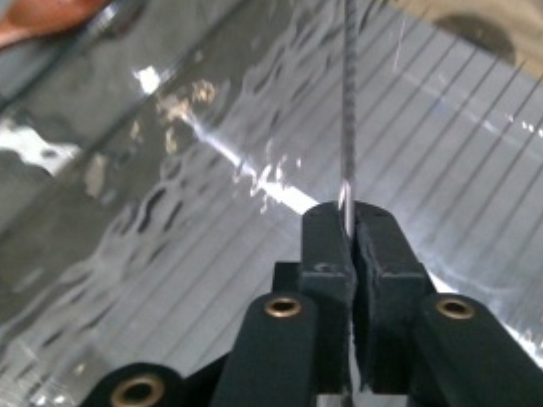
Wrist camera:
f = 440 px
How far away from the viewer does pixel x=3, y=77 sit?
about 8.4 inches
Nearer to camera: pixel x=303, y=109, or pixel x=37, y=83?
pixel x=37, y=83
Pixel x=3, y=77 from pixel x=37, y=83, distance?
about 4.7 inches
Now find how far pixel x=161, y=19 is from pixel x=147, y=247.
about 3.4 inches
